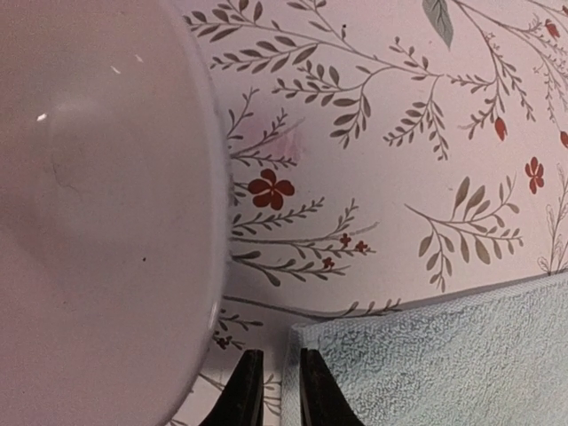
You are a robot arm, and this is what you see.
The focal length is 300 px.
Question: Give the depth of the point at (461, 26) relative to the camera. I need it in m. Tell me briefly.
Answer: The point at (461, 26) sits 0.108 m from the camera.

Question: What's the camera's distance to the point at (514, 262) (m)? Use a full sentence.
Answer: Relative to the camera, the point at (514, 262) sits at a depth of 0.110 m.

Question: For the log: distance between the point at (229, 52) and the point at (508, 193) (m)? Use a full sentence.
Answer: The point at (229, 52) and the point at (508, 193) sit about 0.132 m from each other.

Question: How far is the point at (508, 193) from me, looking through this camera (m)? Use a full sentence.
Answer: By my estimate, the point at (508, 193) is 0.109 m from the camera.

